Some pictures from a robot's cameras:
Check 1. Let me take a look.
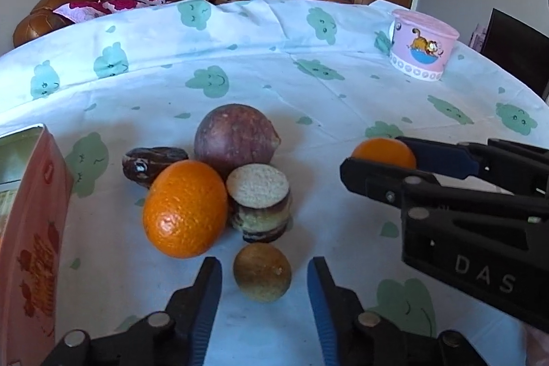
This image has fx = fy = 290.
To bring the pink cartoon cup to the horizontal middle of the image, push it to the left.
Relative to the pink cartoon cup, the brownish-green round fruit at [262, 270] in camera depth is closer.
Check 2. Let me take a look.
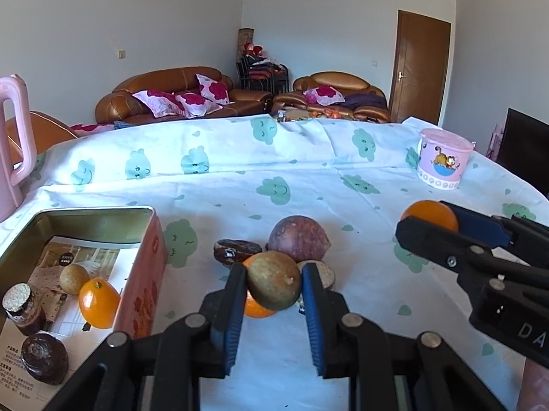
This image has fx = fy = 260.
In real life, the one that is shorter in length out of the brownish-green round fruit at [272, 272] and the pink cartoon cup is the brownish-green round fruit.
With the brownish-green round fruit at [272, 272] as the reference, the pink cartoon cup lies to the right in the picture.
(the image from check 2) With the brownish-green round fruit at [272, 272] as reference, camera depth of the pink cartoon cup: farther.
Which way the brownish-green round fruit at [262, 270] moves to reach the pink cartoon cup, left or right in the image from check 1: right.
